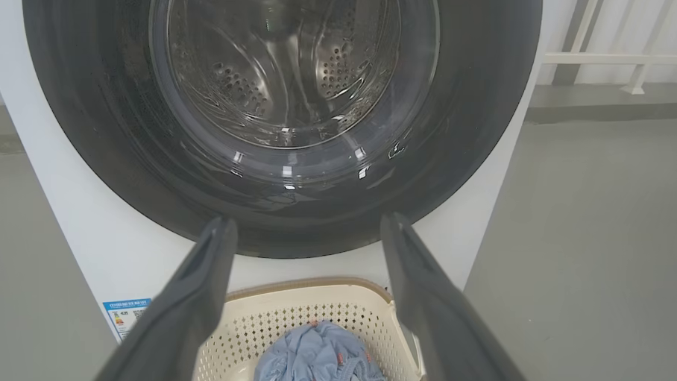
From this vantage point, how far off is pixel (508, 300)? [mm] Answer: 716 millimetres.
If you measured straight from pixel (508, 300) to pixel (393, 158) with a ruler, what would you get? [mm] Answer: 433 millimetres.
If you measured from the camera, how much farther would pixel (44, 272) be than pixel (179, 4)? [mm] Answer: 364 millimetres.
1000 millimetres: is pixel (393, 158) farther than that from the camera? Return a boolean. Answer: False
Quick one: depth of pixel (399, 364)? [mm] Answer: 519 millimetres.
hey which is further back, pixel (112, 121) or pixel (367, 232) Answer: Pixel (367, 232).
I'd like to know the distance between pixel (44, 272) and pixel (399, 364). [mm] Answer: 677 millimetres.
